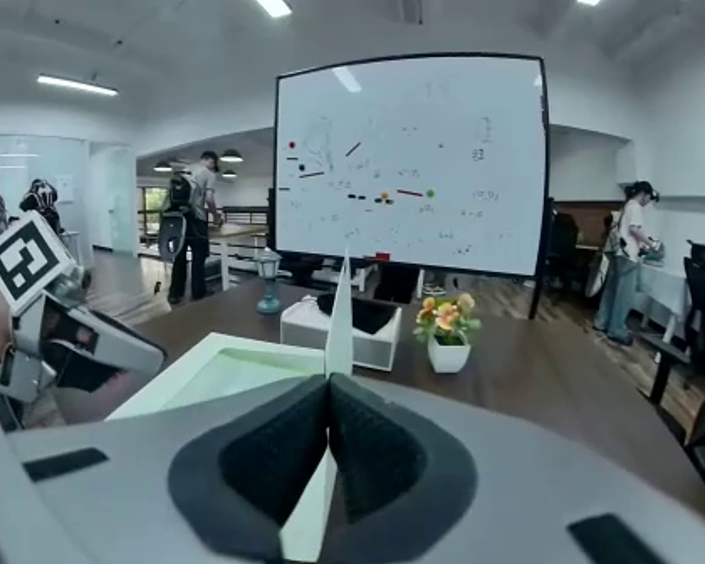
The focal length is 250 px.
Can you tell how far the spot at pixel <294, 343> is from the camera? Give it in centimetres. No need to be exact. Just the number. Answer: 54
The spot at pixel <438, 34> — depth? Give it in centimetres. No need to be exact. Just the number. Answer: 210
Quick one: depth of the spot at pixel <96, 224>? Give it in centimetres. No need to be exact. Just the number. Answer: 326
